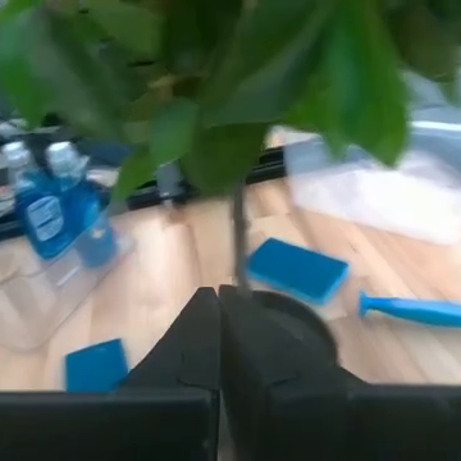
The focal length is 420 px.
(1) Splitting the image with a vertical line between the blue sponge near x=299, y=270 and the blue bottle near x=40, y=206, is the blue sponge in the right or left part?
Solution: Right.
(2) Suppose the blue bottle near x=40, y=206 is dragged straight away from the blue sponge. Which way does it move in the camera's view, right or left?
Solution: Left.
